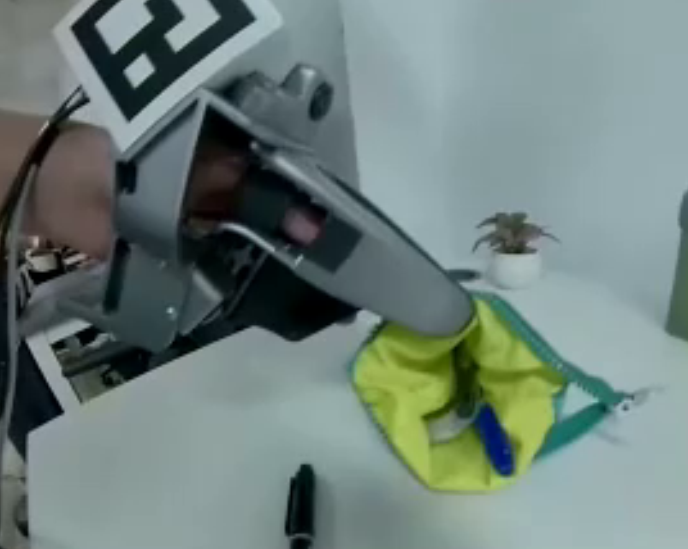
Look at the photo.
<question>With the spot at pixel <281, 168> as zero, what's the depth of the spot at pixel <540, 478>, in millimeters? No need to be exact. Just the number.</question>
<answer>24</answer>
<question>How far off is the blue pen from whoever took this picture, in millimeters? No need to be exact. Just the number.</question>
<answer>162</answer>
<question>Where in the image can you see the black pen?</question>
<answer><301, 529></answer>
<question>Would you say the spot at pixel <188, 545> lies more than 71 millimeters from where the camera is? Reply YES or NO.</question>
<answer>YES.</answer>
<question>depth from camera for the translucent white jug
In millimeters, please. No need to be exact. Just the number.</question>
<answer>No translucent white jug in view.</answer>
